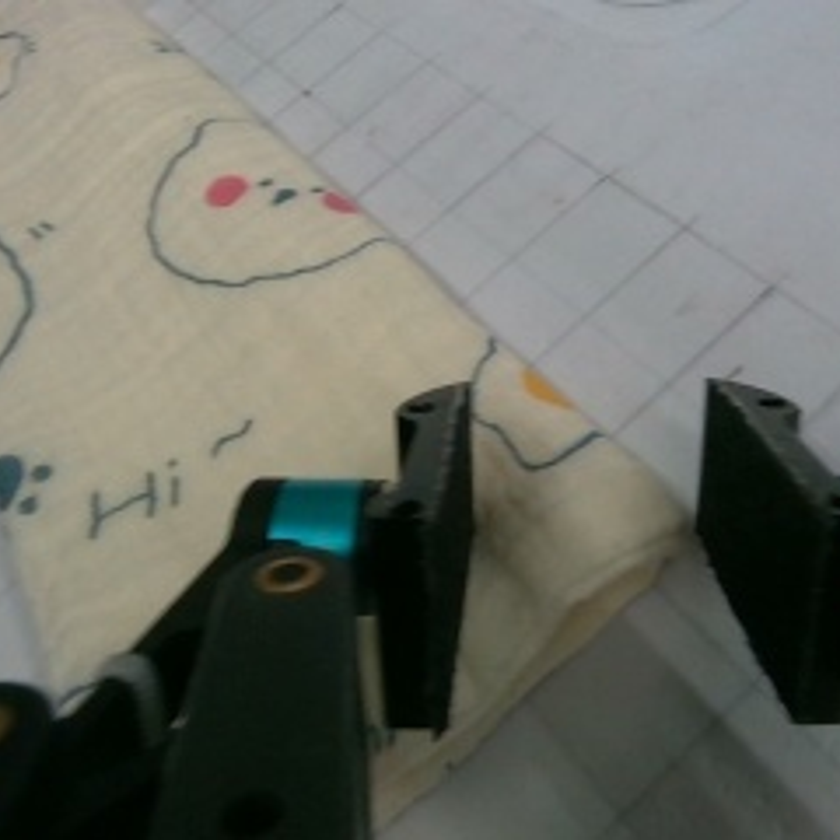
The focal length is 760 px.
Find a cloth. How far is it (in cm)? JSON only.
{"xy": [194, 327], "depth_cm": 12.3}
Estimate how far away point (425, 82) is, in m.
0.167
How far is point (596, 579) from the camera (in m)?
0.088
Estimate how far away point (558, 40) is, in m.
0.162
